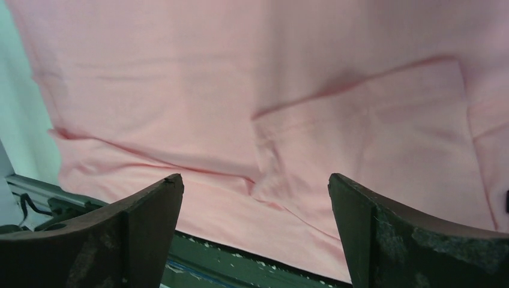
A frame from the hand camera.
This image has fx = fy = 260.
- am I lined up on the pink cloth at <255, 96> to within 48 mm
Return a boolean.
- true
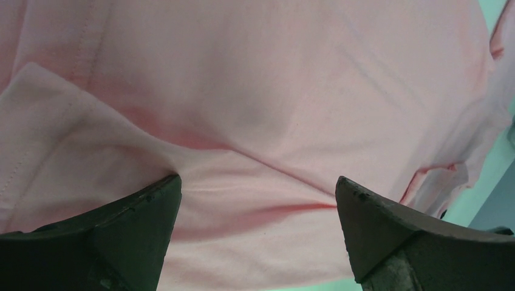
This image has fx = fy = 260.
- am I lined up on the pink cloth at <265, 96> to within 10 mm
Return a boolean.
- false
